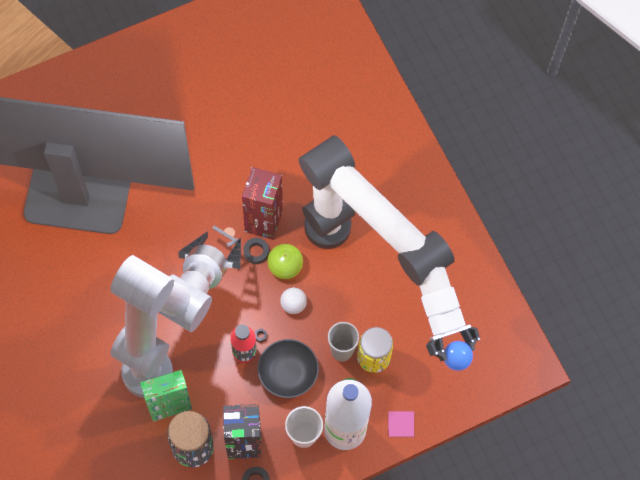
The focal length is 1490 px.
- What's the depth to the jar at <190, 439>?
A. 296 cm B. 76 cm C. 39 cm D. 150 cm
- A
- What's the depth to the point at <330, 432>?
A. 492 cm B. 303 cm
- B
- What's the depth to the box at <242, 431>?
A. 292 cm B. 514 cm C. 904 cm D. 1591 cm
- A
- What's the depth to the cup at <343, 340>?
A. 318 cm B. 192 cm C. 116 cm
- A
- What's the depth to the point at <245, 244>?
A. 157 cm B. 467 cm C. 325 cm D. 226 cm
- C
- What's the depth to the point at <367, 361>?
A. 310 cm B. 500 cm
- A
